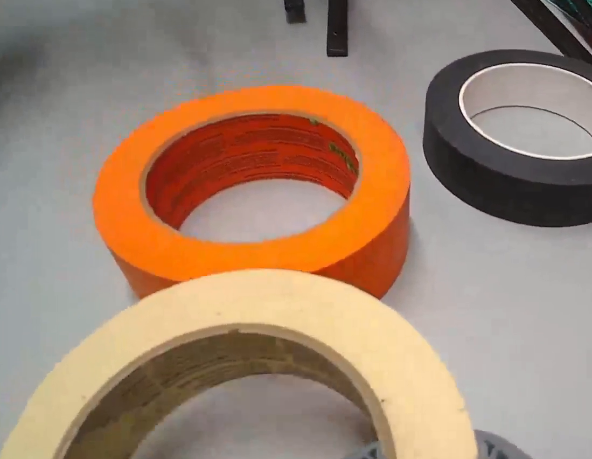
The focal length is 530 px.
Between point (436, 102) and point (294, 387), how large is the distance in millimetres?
147

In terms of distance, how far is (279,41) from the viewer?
353 millimetres

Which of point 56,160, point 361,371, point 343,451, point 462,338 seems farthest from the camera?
point 56,160

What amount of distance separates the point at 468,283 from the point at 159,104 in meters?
0.204

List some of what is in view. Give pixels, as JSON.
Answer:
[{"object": "orange roll", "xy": [265, 262]}]

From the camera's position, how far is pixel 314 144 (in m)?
0.236

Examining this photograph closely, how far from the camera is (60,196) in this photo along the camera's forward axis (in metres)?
0.271

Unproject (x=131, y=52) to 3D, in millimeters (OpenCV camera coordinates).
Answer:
(-106, -113, 363)

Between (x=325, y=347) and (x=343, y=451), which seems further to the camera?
(x=343, y=451)

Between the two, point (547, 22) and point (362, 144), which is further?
point (547, 22)

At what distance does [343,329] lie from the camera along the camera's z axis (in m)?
0.127

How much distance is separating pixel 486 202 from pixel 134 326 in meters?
0.153

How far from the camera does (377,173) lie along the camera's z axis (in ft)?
0.644

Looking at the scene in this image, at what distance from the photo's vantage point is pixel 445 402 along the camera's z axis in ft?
0.358

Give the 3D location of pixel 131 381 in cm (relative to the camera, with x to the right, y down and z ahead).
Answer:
(-4.2, 3.7, 13.6)

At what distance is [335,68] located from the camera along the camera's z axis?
1.062 ft

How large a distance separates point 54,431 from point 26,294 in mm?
118

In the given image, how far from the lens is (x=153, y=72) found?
0.342m
